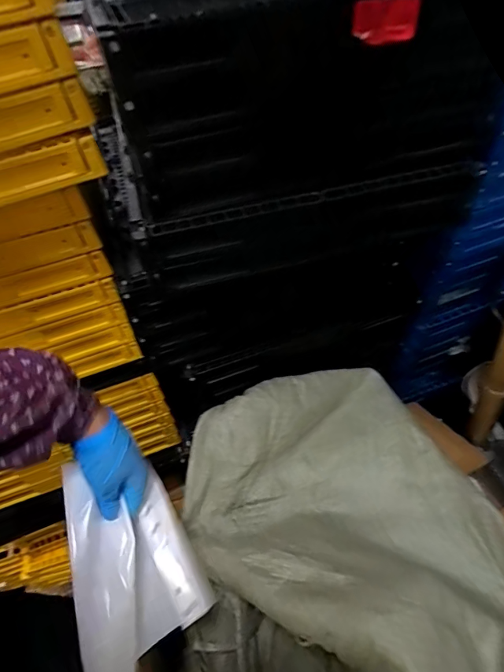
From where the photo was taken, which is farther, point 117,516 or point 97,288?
point 97,288

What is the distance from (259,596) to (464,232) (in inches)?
21.20

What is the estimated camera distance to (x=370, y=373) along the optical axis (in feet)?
2.284

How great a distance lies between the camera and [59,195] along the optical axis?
431 mm

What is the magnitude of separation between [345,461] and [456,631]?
23.9cm

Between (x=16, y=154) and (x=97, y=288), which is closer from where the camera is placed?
(x=16, y=154)

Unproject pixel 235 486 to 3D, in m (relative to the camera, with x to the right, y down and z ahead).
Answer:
(-0.022, 0.204, 0.550)

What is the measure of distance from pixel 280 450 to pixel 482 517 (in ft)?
0.930

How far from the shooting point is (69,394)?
1.228 feet

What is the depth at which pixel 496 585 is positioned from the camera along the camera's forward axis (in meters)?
0.488

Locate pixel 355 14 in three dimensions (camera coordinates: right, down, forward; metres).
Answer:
(0.088, -0.271, 0.338)

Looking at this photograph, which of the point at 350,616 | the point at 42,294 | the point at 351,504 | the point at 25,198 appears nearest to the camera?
the point at 350,616

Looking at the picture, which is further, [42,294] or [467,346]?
[467,346]

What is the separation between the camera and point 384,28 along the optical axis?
35.0 centimetres

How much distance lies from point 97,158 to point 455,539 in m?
0.629

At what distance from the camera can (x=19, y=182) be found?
0.385 metres

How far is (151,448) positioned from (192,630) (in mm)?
380

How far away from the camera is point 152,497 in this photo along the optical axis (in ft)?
1.464

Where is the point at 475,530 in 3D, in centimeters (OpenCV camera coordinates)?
(29.4, 25.6, 52.6)

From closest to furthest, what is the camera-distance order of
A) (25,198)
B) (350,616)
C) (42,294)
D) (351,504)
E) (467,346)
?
(350,616) < (25,198) < (42,294) < (351,504) < (467,346)

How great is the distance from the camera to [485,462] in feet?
2.003

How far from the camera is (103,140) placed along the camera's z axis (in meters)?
0.961

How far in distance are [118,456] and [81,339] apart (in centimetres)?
23.5
